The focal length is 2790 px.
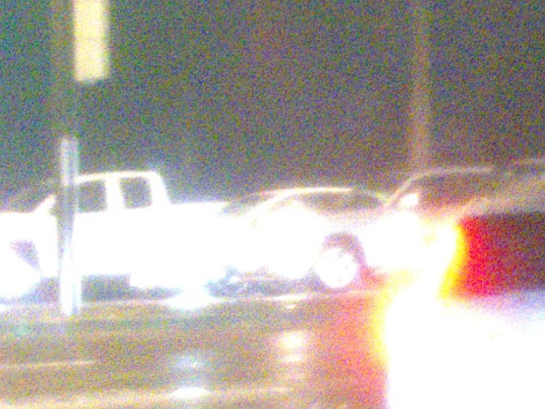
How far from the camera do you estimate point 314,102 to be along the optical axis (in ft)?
192

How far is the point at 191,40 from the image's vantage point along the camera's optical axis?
192ft

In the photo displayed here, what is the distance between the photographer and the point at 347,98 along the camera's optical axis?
201ft

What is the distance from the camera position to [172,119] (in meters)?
56.5

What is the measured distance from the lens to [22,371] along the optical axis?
21.0 metres

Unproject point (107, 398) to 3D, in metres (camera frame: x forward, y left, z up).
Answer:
(18.62, 1.10, -1.28)

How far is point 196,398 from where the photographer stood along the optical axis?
59.5 feet

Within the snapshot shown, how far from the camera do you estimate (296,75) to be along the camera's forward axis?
2386 inches

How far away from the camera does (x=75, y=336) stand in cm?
2525

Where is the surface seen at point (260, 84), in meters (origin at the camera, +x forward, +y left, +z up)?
(60.18, 0.26, 2.57)

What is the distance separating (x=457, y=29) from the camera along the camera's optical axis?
154ft
